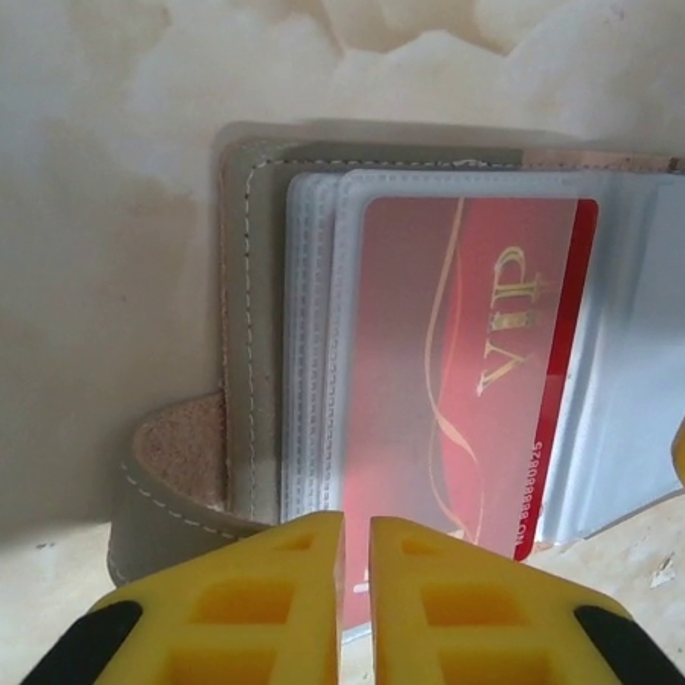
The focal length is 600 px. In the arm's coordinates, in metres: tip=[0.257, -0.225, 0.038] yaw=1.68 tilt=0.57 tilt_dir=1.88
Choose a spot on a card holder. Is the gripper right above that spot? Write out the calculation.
Card holder: at (250, 335)
Going straight down, the gripper lands at: (311, 491)
Gap right in the picture ≈ -0.007 m
Gap up in the picture ≈ 0.029 m
Picture right, in the arm's axes = (cos(yaw), sin(yaw)) = (cos(1.68), sin(1.68)) = (-0.109, 0.994)
Picture up, in the arm's axes = (-sin(yaw), cos(yaw)) = (-0.994, -0.109)
Move = gap right × picture right + gap up × picture up = -0.007 × (-0.109, 0.994) + 0.029 × (-0.994, -0.109) = (-0.028, -0.010) m
New position = tip + move = (0.257, -0.225) + (-0.028, -0.010) = (0.229, -0.235) m
Distance to move = √((-0.028)² + (-0.010)²) = 0.030 m
Lined up (within 0.02 m)? 0.030 ≥ 0.02, so no
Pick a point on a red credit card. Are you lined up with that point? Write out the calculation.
Red credit card: at (471, 350)
Going straight down, the gripper lands at: (311, 491)
Gap right in the picture ≈ 0.034 m
Gap up in the picture ≈ 0.021 m
Picture right, in the arm's axes = (cos(yaw), sin(yaw)) = (cos(1.68), sin(1.68)) = (-0.109, 0.994)
Picture up, in the arm's axes = (-sin(yaw), cos(yaw)) = (-0.994, -0.109)
Move = gap right × picture right + gap up × picture up = 0.034 × (-0.109, 0.994) + 0.021 × (-0.994, -0.109) = (-0.025, 0.032) m
New position = tip + move = (0.257, -0.225) + (-0.025, 0.032) = (0.232, -0.193) m
Distance to move = √((-0.025)² + 0.032²) = 0.041 m
Lined up (within 0.02 m)? 0.041 ≥ 0.02, so no
